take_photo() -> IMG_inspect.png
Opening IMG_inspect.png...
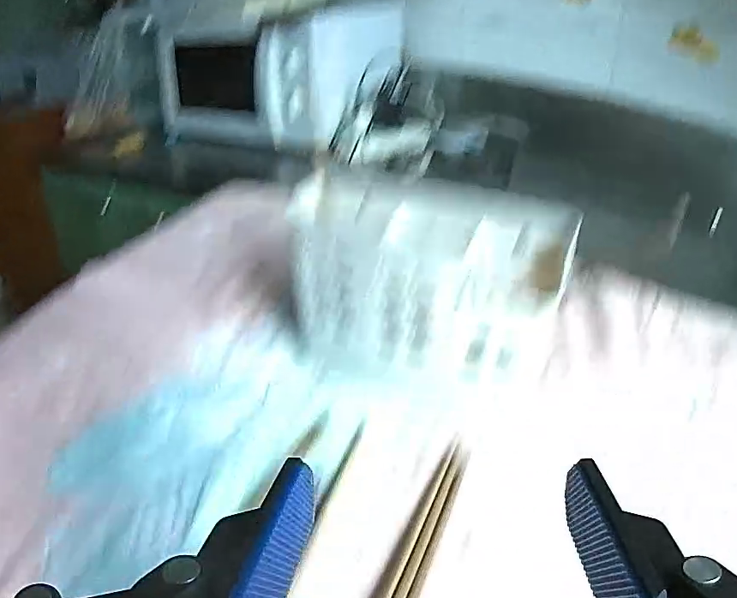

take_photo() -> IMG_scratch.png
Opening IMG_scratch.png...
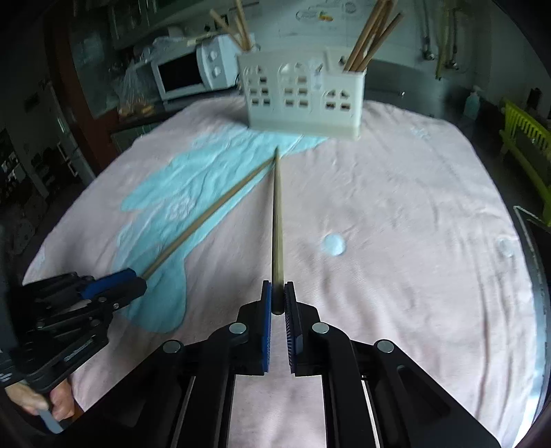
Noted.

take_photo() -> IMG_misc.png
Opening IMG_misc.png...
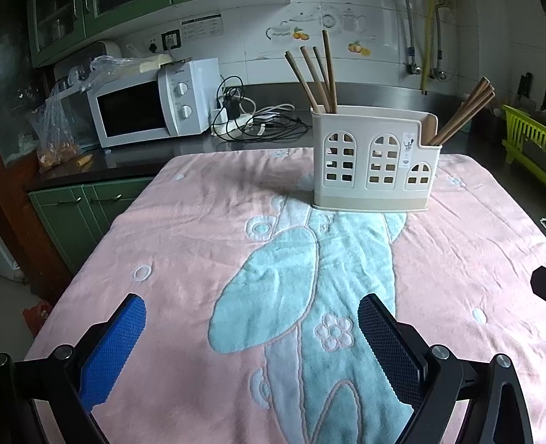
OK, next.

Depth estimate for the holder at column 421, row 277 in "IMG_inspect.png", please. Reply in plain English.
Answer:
Measured from the camera, the holder at column 421, row 277 in "IMG_inspect.png" is 13.3in away.
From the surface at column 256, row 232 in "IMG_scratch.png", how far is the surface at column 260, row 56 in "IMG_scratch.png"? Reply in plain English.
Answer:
The actual distance between the surface at column 256, row 232 in "IMG_scratch.png" and the surface at column 260, row 56 in "IMG_scratch.png" is close to 10.1in.
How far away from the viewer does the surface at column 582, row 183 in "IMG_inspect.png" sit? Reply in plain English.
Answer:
From the lens, the surface at column 582, row 183 in "IMG_inspect.png" is about 32.4in away.
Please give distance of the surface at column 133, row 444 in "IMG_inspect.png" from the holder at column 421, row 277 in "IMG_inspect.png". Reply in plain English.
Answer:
The straight-line distance between the surface at column 133, row 444 in "IMG_inspect.png" and the holder at column 421, row 277 in "IMG_inspect.png" is 9.9in.
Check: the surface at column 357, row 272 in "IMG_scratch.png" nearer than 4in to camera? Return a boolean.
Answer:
false
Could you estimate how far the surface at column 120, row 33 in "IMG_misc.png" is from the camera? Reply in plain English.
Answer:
The camera is separated from the surface at column 120, row 33 in "IMG_misc.png" by 28.9in.
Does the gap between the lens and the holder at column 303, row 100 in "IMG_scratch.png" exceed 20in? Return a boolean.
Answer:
false
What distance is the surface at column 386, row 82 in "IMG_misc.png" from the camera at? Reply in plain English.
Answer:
Measured from the camera, the surface at column 386, row 82 in "IMG_misc.png" is 37.1in away.
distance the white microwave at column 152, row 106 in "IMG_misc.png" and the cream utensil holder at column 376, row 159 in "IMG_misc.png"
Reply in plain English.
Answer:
In the real scene, the white microwave at column 152, row 106 in "IMG_misc.png" and the cream utensil holder at column 376, row 159 in "IMG_misc.png" are separated by 28.3in, point to point.
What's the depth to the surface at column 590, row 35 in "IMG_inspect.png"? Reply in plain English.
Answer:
The depth of the surface at column 590, row 35 in "IMG_inspect.png" is 34.4in.
